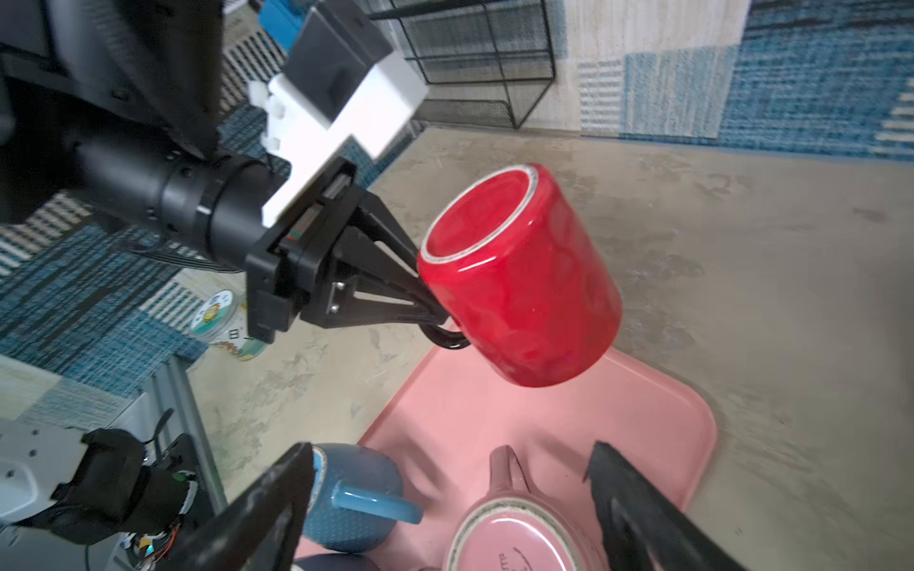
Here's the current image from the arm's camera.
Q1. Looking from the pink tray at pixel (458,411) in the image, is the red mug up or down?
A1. Up

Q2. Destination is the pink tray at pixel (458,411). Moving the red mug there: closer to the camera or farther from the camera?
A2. Farther

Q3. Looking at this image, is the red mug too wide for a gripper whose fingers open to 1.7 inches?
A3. Yep

